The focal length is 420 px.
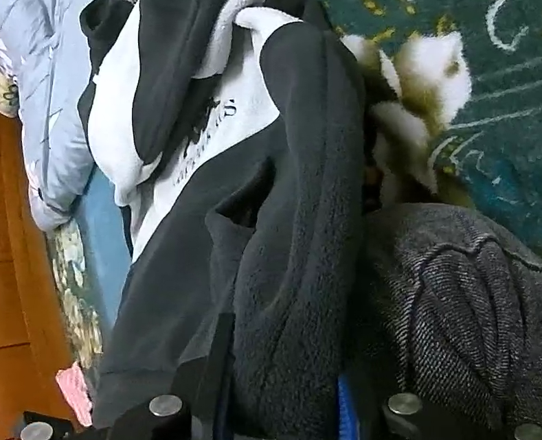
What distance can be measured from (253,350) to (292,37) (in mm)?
139

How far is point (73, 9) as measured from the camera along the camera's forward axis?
0.595 metres

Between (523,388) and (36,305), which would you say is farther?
(36,305)

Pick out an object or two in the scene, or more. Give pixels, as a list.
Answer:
- jacket (293, 184)

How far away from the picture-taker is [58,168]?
0.688 m

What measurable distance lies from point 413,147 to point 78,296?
0.906 m

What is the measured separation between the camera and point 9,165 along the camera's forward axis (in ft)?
3.789

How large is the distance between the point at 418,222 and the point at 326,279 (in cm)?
5.1

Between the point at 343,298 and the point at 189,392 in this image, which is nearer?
the point at 189,392

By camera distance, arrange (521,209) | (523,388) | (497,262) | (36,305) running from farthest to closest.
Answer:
(36,305)
(521,209)
(497,262)
(523,388)

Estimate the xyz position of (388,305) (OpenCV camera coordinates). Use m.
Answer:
(0.035, 0.026, 0.120)

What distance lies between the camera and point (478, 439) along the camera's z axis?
0.231ft

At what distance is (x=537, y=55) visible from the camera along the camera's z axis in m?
0.144

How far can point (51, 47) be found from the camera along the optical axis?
2.419ft

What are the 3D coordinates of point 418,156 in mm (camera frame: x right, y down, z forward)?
(75, -33, 203)

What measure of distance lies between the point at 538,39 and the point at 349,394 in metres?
0.161

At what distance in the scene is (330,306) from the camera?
0.360ft

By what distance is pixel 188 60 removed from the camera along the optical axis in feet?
0.912
